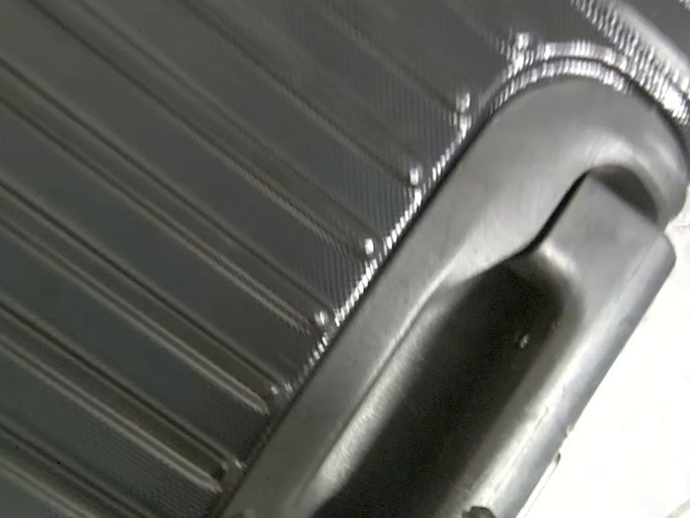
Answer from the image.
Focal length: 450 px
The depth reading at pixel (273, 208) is 11.0 cm.
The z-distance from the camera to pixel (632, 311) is 12.1 cm.
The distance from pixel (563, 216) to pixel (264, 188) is 7.8 cm.
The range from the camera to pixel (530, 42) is 11.4 cm.
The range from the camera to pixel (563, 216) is 11.8 cm.
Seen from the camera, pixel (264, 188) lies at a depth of 11.0 cm.
